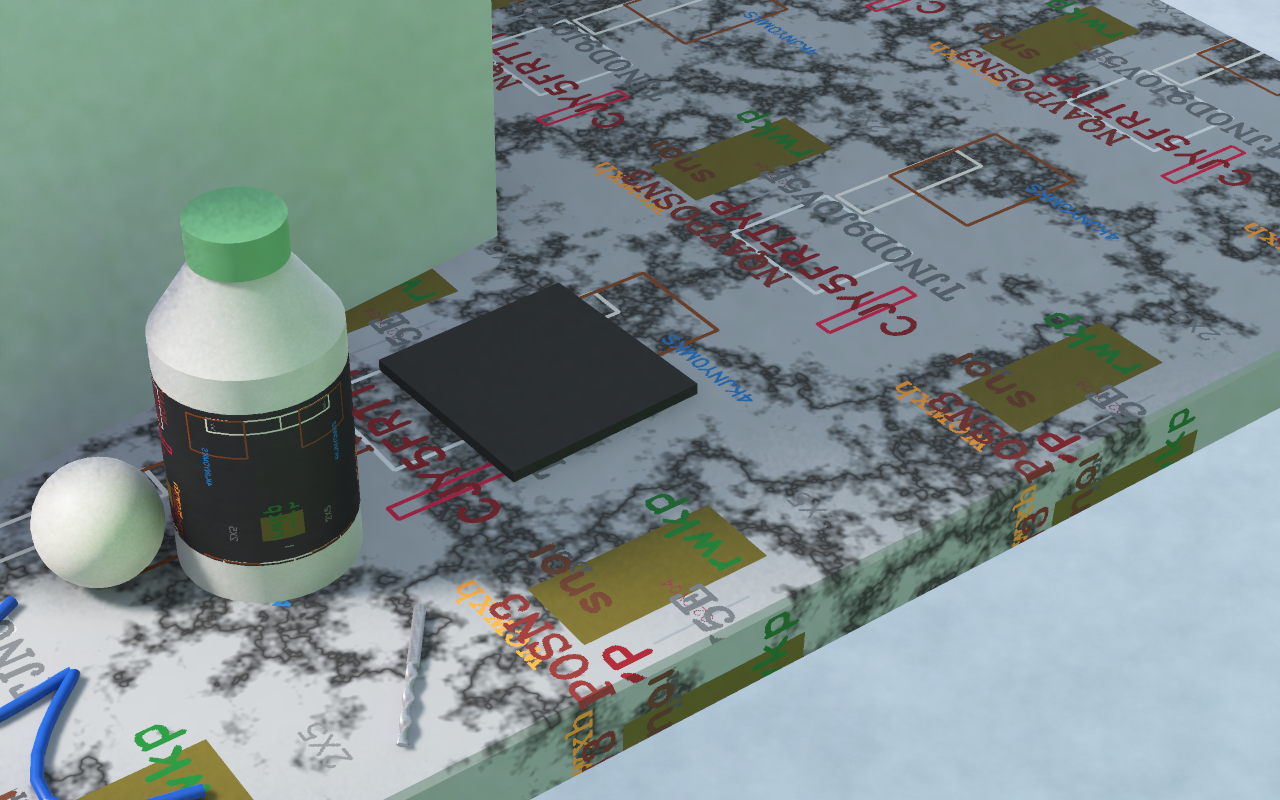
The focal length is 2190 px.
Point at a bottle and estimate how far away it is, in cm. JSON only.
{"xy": [254, 406], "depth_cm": 62.2}
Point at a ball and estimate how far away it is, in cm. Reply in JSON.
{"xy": [97, 522], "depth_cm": 64.5}
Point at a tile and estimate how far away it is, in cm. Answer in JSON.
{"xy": [537, 380], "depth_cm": 75.2}
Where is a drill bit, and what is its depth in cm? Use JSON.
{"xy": [411, 672], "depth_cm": 63.9}
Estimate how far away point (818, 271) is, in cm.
81.7
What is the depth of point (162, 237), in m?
0.713
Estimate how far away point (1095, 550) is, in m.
2.044
